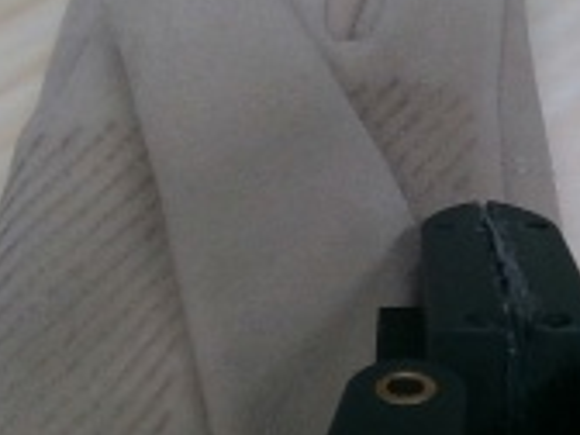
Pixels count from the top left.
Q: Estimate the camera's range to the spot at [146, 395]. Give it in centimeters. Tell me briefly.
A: Estimated at 10.0 centimeters.
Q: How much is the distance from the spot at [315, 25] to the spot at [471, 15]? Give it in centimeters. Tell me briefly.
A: My estimate is 2.6 centimeters.
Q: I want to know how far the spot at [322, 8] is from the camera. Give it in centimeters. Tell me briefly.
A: It's about 12.7 centimeters away.
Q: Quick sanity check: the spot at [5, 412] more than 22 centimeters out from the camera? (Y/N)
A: N
